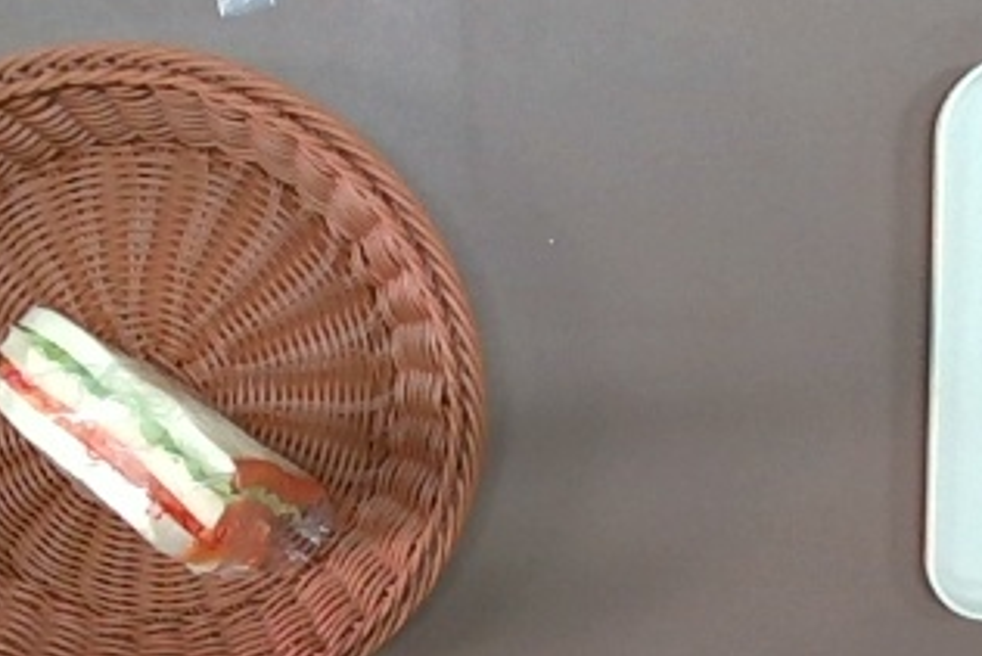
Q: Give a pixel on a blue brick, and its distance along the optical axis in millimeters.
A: No blue brick visible
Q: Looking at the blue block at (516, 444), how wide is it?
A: Not in this picture
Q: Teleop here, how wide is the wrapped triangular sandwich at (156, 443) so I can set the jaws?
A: 53 millimeters
